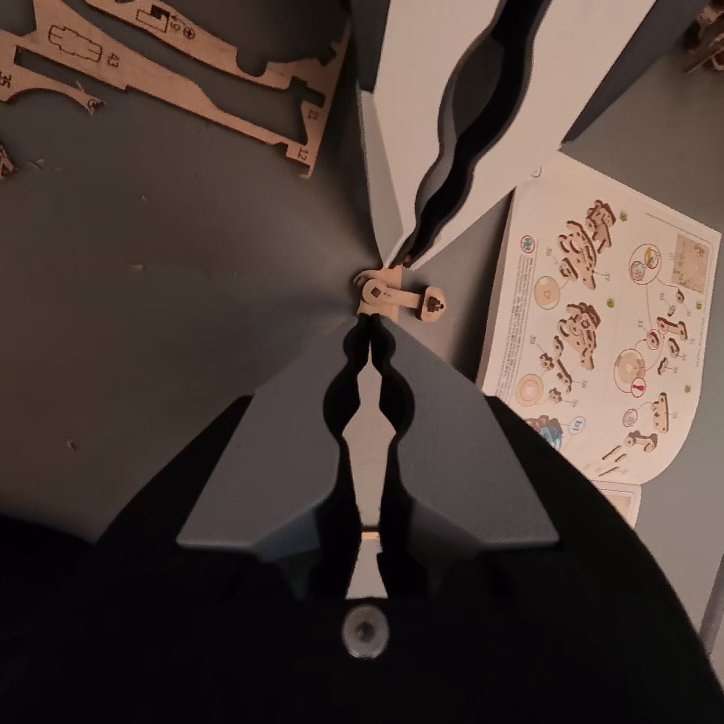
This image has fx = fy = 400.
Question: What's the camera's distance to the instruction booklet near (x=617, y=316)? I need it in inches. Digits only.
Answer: 7.5

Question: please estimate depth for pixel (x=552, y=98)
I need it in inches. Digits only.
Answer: 4.1

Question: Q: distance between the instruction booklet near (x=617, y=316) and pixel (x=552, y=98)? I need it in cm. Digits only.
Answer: 12.4

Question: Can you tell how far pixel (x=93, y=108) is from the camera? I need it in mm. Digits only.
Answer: 121

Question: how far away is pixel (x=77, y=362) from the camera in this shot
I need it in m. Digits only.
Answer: 0.135

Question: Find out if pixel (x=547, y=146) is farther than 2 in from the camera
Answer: yes

